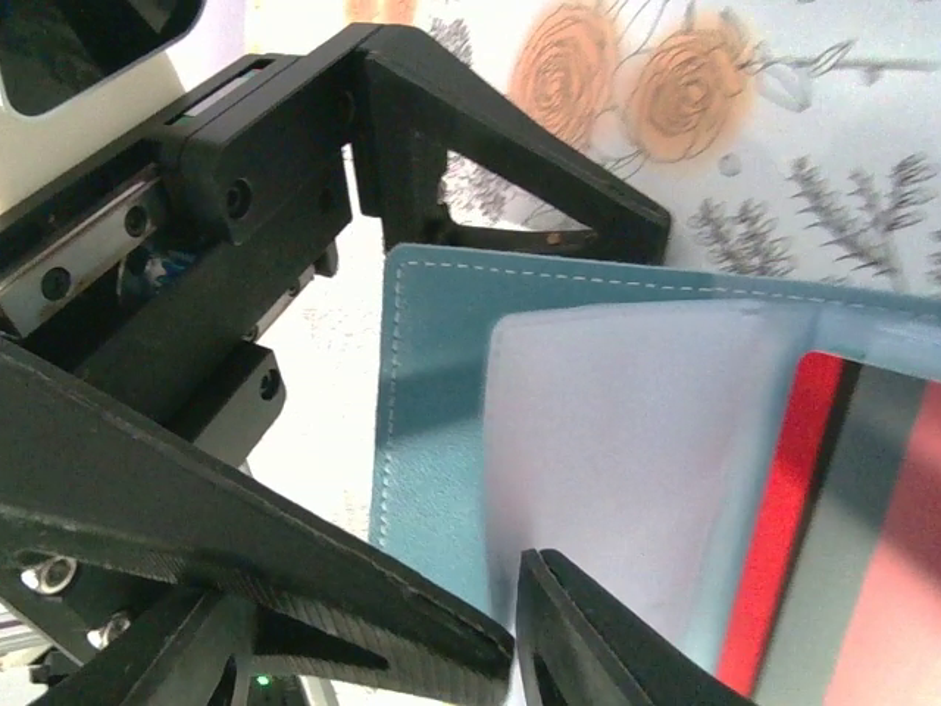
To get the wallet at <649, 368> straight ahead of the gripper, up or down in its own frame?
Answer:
up
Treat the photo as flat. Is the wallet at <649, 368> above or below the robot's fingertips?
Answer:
above
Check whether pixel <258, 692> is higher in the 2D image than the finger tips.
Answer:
no
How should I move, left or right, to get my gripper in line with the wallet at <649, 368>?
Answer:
right
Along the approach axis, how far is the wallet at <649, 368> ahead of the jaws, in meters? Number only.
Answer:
0.020
